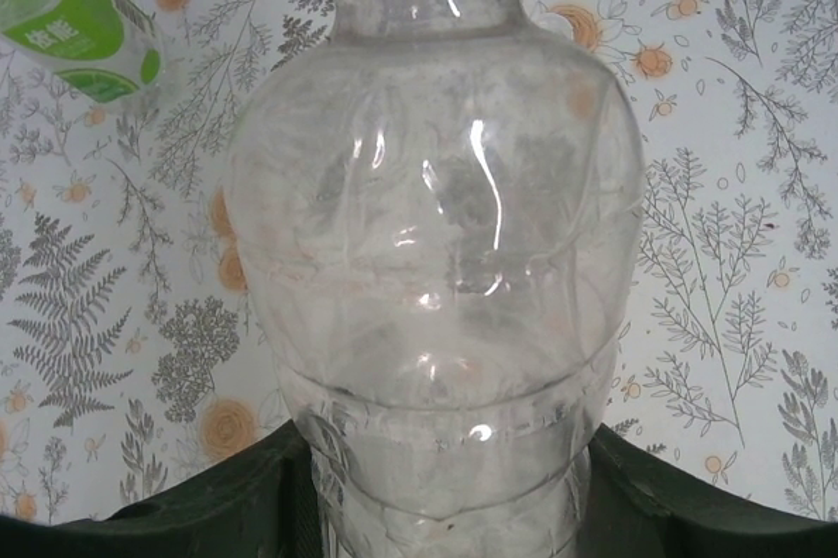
1. lateral delta fingertips to the green-labelled bottle at (x=85, y=42)
In inches, please.
Relative to the jaws, the side-to-side position of the green-labelled bottle at (x=85, y=42) is 8.5 inches to the left.
